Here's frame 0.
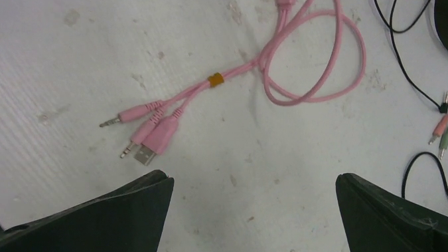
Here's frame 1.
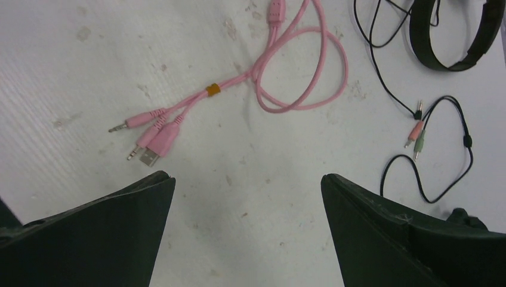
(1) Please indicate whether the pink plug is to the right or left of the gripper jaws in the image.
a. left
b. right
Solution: a
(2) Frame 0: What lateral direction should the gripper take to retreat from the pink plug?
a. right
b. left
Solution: a
